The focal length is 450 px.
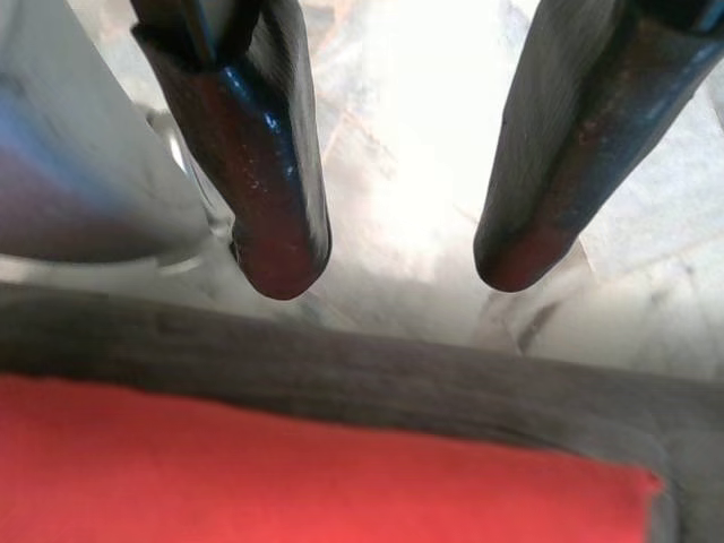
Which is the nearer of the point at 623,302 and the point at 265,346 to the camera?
the point at 265,346

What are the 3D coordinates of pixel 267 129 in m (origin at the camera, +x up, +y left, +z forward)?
(0.018, 0.012, 0.055)

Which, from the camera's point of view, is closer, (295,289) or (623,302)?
(295,289)

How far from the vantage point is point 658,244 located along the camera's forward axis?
72.4cm

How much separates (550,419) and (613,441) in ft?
0.160

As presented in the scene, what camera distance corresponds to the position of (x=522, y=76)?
0.232ft

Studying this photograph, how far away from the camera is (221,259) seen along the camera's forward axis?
645 millimetres

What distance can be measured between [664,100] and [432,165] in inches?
24.73

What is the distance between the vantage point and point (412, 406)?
1.000ft

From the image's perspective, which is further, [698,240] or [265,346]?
[698,240]

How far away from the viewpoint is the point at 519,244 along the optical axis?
0.080m

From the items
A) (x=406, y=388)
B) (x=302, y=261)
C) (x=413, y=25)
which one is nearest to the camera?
(x=302, y=261)

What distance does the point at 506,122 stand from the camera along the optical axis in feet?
0.246

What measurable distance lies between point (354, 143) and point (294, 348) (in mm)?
399

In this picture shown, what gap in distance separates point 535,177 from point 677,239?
0.824 meters

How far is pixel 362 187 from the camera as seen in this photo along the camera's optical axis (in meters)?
0.652

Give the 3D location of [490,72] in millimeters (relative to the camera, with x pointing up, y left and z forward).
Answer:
(299, -184, 649)

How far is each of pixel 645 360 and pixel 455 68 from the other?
58.3 cm

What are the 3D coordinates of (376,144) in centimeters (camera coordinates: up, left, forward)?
(19.2, -1.6, 64.5)

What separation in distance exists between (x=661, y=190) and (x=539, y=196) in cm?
79.3

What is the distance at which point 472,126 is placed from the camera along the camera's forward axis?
25.90 inches

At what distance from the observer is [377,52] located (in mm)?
625

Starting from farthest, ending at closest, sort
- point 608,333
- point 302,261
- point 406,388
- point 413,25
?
point 608,333, point 413,25, point 406,388, point 302,261
